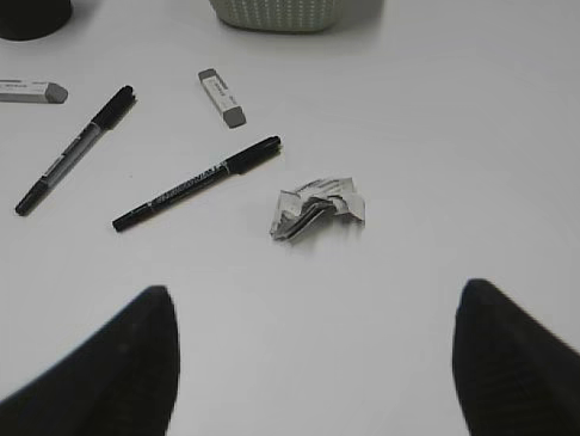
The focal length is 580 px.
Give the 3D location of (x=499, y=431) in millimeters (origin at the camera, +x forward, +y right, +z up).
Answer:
(97, 35, -36)

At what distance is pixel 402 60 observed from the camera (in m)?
0.53

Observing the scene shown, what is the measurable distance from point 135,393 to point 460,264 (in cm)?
33.0

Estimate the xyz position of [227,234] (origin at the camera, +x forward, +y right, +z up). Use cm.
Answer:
(41.5, -4.4, -1.2)

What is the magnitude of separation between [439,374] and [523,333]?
272 millimetres

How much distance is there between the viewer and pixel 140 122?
0.48m

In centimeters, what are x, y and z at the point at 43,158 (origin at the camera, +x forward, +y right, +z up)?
(46.1, -18.7, 4.6)

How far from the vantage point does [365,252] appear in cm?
40.2

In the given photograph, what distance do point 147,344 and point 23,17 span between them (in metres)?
0.52

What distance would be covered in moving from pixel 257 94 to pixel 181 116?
0.07 m

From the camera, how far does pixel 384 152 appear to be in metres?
0.46

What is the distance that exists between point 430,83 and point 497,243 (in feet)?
0.56

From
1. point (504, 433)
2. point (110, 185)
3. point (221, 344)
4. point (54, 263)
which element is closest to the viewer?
point (504, 433)

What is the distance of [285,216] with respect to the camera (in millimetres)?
403

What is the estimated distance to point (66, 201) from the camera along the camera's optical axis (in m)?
0.43

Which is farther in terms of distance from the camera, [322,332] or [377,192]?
[377,192]

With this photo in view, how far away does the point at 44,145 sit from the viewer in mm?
469

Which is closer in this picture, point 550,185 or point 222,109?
point 550,185

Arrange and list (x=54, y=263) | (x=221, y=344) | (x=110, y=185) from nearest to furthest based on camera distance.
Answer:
1. (x=221, y=344)
2. (x=54, y=263)
3. (x=110, y=185)

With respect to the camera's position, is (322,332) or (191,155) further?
(191,155)

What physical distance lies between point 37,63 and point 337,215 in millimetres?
305

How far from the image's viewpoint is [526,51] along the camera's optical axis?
0.53 meters

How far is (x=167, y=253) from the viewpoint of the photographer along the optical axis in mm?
406
